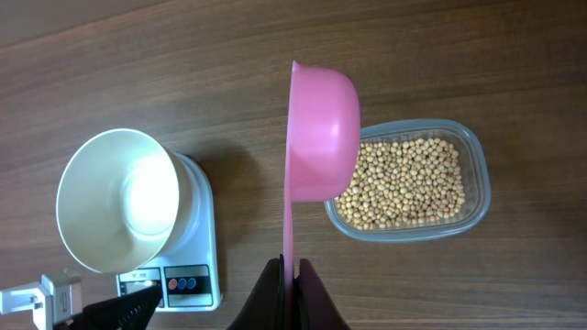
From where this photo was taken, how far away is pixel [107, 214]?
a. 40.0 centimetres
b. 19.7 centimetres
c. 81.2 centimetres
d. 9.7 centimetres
a. 40.0 centimetres
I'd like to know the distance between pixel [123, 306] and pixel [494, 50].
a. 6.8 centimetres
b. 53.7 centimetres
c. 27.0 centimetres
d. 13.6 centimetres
b. 53.7 centimetres
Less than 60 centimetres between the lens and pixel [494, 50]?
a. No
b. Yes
b. Yes
